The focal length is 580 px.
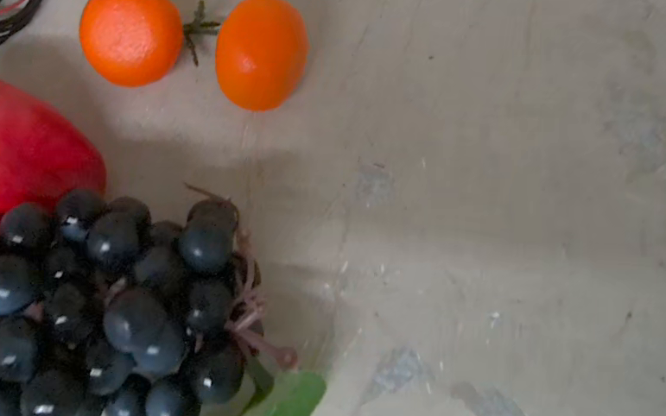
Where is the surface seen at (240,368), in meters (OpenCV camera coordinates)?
(-0.031, 0.048, 0.193)

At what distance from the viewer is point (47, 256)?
0.620ft

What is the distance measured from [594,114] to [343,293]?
5.03 inches

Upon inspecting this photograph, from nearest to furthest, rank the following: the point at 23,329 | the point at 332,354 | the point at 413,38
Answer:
the point at 23,329 < the point at 332,354 < the point at 413,38

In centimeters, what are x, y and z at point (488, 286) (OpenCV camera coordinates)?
(5.8, 2.7, 24.4)

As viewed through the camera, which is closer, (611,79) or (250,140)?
(250,140)

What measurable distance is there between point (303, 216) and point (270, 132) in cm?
3.7

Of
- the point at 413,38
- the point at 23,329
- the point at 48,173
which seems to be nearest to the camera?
the point at 23,329

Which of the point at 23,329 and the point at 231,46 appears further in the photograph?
the point at 231,46

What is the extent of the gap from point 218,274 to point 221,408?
0.184 feet

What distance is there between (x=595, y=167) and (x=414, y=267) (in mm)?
84

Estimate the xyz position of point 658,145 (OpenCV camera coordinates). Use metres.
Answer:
(0.129, -0.026, 0.263)

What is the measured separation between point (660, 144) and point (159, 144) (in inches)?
8.16

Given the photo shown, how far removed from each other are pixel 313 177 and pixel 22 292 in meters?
0.12

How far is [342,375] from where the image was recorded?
231 millimetres

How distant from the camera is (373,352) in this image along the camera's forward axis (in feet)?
0.77

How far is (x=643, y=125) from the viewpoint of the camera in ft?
0.87

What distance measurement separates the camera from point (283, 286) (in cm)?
23.6

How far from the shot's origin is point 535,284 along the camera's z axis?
246 mm

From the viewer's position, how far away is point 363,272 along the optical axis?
9.46 inches

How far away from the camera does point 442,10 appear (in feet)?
0.89

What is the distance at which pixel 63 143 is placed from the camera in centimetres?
21.1

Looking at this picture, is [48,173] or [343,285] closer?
[48,173]
